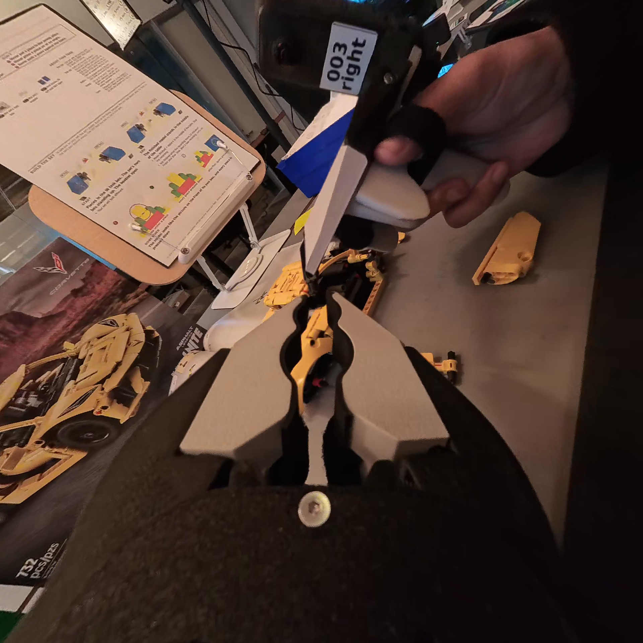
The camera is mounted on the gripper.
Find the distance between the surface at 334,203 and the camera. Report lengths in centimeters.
I'd say 13.6 centimeters.
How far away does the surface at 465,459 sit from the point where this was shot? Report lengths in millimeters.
Roughly 62 millimeters.
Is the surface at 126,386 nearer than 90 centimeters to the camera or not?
Yes.
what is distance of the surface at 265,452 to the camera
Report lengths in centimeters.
The camera is 6.8 centimeters from the surface at 265,452.
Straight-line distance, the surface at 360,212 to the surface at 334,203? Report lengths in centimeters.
Straight line: 1.9 centimeters.
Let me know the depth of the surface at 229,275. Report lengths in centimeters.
I'd say 212.6 centimeters.
